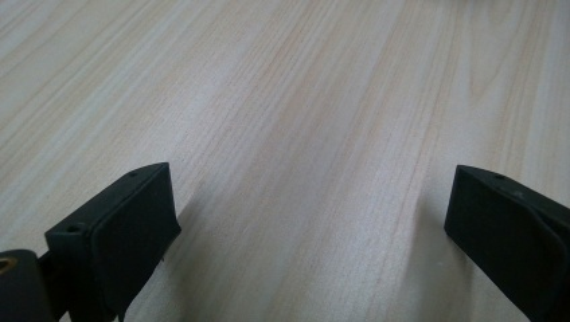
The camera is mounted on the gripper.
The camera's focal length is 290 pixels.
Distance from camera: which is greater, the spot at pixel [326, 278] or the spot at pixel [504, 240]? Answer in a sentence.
That's the spot at pixel [326, 278].
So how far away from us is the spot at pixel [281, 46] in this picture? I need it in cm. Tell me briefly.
13.3 cm or so.
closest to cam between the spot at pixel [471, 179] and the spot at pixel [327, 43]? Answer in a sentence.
The spot at pixel [471, 179] is nearer.
